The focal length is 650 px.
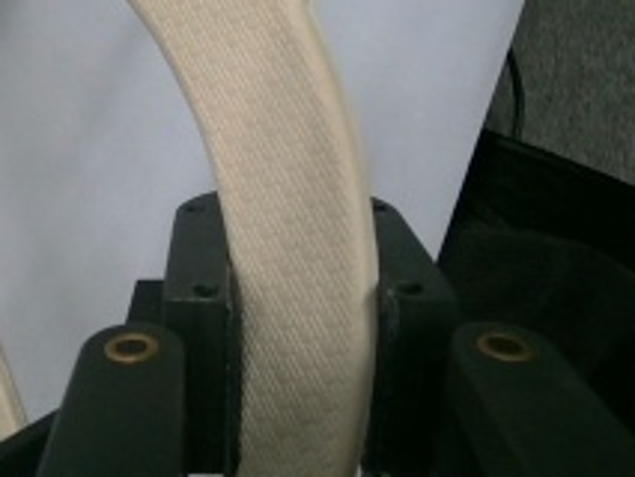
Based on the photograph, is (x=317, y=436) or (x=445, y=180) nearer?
(x=317, y=436)

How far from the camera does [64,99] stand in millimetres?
140

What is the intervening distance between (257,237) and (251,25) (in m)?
0.025

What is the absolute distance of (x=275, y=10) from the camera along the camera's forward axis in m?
0.074

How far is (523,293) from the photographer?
250mm

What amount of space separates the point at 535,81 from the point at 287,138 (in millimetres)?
745

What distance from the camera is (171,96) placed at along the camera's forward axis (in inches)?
5.67

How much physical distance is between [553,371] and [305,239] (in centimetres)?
3.0

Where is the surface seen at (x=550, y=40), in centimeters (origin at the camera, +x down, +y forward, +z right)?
(-22.8, 77.9, 26.2)

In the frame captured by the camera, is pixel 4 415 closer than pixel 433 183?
Yes

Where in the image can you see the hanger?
(284, 132)

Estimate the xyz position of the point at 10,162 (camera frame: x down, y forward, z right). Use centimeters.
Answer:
(-1.7, 13.4, -6.8)

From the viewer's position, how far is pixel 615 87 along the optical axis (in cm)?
77.7

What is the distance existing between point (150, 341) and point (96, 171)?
78 millimetres

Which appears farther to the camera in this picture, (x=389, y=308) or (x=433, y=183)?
(x=433, y=183)

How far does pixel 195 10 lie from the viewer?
0.075m

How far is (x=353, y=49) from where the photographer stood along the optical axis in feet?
0.508

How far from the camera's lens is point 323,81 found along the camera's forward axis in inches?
2.97
